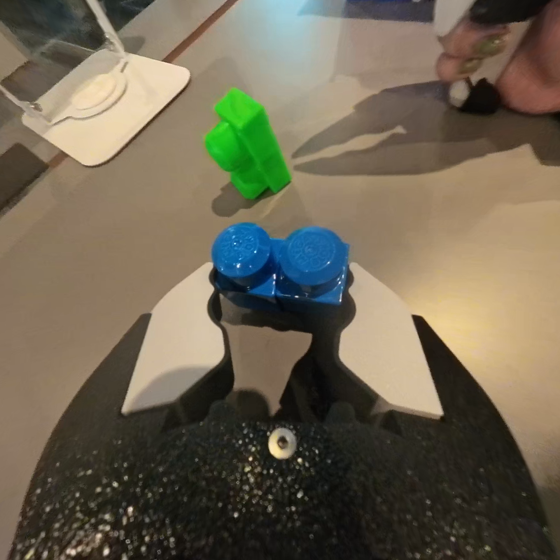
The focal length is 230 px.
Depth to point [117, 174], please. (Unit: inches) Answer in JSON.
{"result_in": 9.7}
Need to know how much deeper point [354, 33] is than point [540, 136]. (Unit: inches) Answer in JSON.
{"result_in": 3.4}
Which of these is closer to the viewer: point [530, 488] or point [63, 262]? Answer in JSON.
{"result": "point [530, 488]"}
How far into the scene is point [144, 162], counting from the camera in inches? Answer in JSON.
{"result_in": 9.6}
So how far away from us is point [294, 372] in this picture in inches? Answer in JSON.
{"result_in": 5.6}
